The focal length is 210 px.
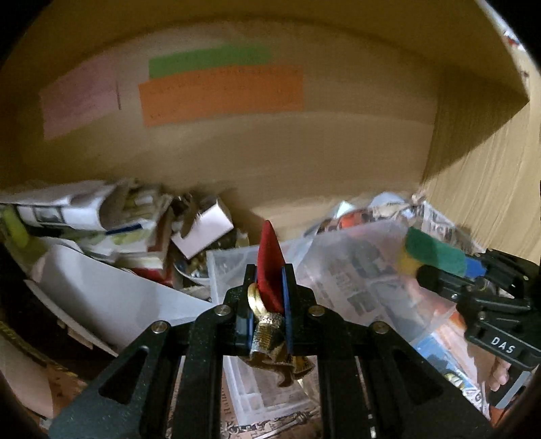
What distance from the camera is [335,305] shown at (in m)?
0.238

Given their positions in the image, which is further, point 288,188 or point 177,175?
point 288,188

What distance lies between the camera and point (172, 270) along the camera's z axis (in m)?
0.234

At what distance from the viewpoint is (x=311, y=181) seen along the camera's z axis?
0.323 m

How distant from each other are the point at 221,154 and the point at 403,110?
0.322 metres

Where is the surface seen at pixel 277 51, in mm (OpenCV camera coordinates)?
(8, -205, 195)

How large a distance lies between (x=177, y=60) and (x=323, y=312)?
0.275 metres

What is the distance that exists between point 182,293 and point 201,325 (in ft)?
0.588

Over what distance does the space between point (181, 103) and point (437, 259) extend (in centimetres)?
30.8

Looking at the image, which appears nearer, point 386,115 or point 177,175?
point 177,175

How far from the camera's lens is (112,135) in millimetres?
195

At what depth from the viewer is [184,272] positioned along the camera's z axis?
0.236m

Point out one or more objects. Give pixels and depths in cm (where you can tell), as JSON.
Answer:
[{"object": "dark red velvet pouch", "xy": [268, 259]}, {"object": "sponge", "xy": [432, 251], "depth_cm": 12.8}]

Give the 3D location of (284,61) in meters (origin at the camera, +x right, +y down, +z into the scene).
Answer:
(0.018, -0.196, 0.205)

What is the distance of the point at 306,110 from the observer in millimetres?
253

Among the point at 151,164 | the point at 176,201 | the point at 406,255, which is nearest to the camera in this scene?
the point at 406,255

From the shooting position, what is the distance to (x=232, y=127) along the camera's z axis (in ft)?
0.798

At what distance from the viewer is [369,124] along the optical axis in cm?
28.4
